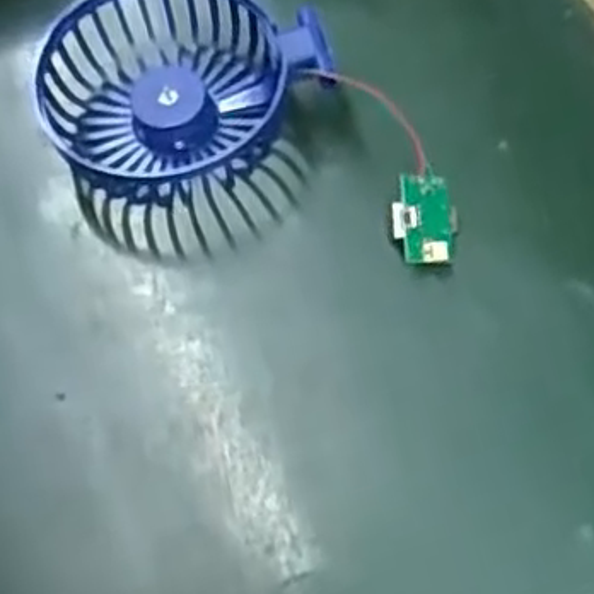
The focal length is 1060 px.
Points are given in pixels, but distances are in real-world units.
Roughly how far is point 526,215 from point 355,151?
0.223 feet

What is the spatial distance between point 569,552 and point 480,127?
6.32 inches

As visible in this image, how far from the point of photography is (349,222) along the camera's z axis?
1.265ft

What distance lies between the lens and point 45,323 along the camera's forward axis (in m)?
0.376

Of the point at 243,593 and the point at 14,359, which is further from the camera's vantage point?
the point at 14,359

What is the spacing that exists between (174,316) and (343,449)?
0.076 metres

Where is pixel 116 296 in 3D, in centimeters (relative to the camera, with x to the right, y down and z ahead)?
(-6.3, 0.0, 38.2)

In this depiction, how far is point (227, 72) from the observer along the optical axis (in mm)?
414

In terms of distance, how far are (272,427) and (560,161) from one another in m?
0.146

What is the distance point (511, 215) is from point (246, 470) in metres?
0.132

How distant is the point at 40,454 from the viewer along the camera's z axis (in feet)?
1.163

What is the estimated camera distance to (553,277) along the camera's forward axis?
14.59 inches

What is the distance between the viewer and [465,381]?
0.358 meters

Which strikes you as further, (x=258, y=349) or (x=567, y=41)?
(x=567, y=41)

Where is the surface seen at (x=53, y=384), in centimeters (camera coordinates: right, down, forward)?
(-8.1, 3.0, 36.6)

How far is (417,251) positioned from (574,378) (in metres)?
0.069

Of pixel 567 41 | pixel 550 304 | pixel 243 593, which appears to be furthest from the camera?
pixel 567 41

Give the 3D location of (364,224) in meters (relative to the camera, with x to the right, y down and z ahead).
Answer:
(0.024, -0.026, 0.383)

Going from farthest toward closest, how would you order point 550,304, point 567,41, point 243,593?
1. point 567,41
2. point 550,304
3. point 243,593

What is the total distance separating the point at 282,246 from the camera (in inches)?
15.36

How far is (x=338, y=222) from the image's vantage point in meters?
0.387

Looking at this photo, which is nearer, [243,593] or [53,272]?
[243,593]

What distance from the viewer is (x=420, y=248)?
36.7 cm
